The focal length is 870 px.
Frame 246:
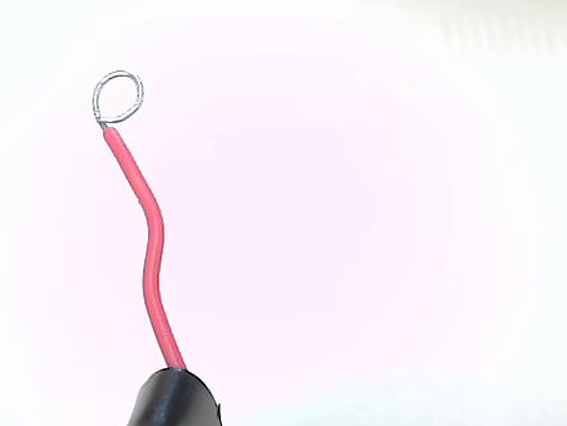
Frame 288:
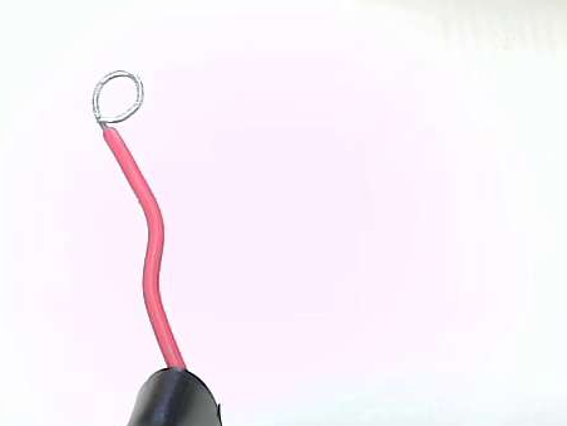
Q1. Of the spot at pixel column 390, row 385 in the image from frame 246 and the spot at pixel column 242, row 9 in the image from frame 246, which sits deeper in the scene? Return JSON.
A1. {"value": "spot at pixel column 242, row 9 in the image from frame 246"}

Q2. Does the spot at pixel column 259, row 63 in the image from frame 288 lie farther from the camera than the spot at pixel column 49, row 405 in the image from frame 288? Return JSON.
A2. {"value": true}

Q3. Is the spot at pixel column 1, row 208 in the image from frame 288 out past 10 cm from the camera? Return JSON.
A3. {"value": true}

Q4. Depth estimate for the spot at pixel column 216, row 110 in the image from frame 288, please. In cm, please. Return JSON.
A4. {"value_cm": 28.1}

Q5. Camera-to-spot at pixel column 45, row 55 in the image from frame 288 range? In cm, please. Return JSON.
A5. {"value_cm": 29.6}

